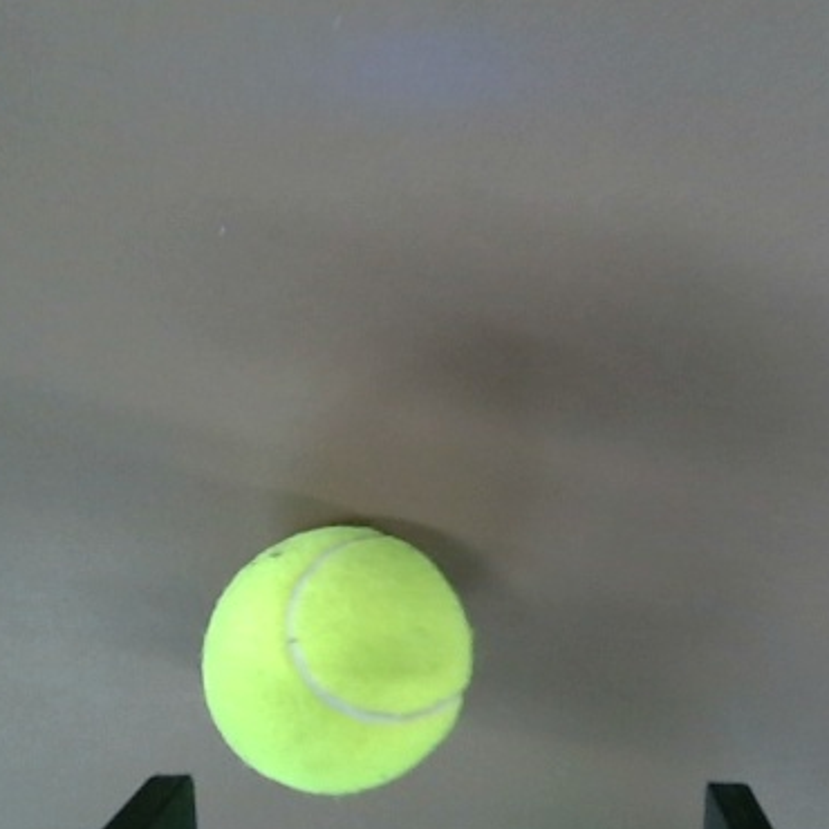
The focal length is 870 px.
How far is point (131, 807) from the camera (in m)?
0.134
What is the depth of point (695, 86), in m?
0.185
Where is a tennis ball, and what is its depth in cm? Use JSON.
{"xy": [337, 637], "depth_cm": 18.5}
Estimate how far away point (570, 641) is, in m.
0.261
